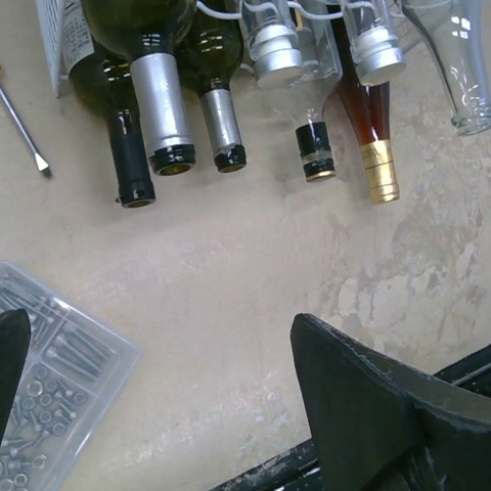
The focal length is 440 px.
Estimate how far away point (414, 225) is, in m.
0.514
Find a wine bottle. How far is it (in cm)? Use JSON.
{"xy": [364, 99], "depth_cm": 45.4}
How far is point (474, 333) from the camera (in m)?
0.518
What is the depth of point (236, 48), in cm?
40.0
